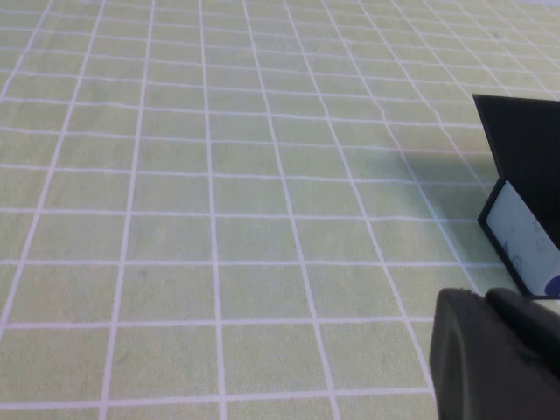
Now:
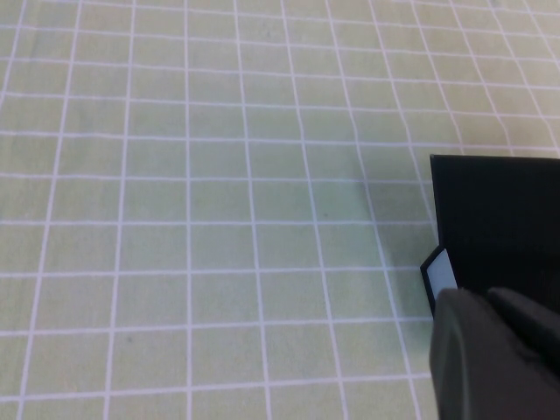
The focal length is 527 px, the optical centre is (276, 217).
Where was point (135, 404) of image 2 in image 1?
[149, 336]
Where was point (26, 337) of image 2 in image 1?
[15, 266]
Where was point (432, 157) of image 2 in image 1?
[476, 96]
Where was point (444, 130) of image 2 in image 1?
[474, 116]
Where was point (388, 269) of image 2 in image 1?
[442, 220]
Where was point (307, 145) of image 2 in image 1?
[333, 121]
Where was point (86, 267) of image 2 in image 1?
[93, 206]
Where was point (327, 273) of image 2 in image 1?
[372, 222]
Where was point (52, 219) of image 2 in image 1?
[57, 165]
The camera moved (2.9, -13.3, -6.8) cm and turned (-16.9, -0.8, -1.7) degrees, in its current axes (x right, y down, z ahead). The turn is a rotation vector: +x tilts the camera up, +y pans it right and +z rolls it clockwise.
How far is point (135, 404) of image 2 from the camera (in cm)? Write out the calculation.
Match in image 1: (149, 336)
Lens distortion: small
Corrected for the turn = (149, 336) rotated by (16.9, 0.8, 1.7) degrees = (158, 175)
Disparity in y = 175 - 404 = -229 px
Pixels from centre = 175 - 217 = -42 px
Depth = (focal length * move down - pixels from centre * move ahead) / disparity = (527 * (-13.3) - (-42) * (-6.8)) / (-229) = (-7009.1 - 285.6) / (-229) = -7294.7 / (-229) = 31.9 cm
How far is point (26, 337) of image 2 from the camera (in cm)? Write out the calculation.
Match in image 1: (15, 266)
Lens distortion: small
Corrected for the turn = (15, 266) rotated by (16.9, 0.8, 1.7) degrees = (20, 101)
Disparity in y = 101 - 337 = -236 px
Pixels from centre = 101 - 217 = -116 px
Depth = (focal length * move down - pixels from centre * move ahead) / disparity = (527 * (-13.3) - (-116) * (-6.8)) / (-236) = (-7009.1 - 788.8) / (-236) = -7797.9 / (-236) = 33.0 cm
